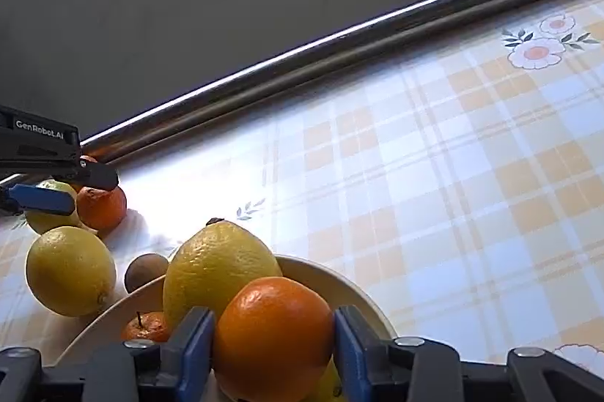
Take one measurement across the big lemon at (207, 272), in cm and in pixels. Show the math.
Real size ≈ 5.0 cm
Edges: (162, 302), (259, 239)
Size in the image = √((259 − 162)² + (302 − 239)²) = 116 px
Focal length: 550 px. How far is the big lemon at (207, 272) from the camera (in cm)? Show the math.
Depth = focal length × real size / size in the image = 550 × 5.0 / 116 = 23.7 cm
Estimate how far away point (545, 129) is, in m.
0.271
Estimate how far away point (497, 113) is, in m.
0.300
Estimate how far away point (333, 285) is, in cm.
22.6
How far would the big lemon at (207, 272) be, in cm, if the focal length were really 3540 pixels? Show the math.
Depth = focal length × real size / size in the image = 3540 × 5.0 / 116 = 152.6 cm
